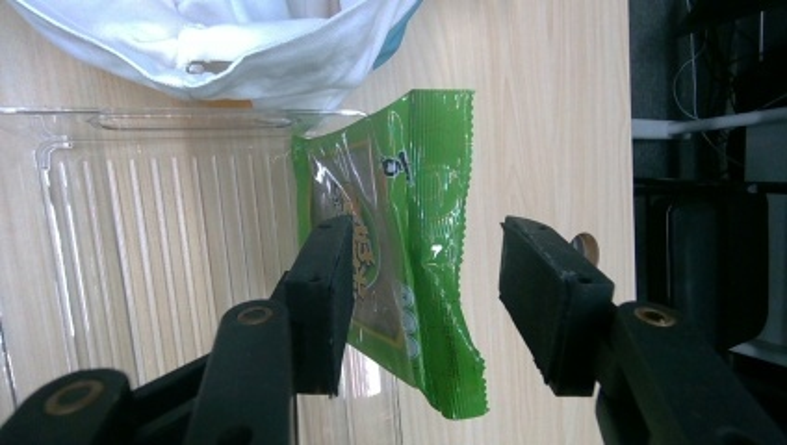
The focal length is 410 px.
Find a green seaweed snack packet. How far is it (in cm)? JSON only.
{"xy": [381, 171], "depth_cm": 14.5}
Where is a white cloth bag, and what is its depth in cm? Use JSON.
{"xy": [283, 52], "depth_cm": 15.4}
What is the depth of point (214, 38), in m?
0.168
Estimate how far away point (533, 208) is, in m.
0.360
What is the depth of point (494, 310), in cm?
34.6
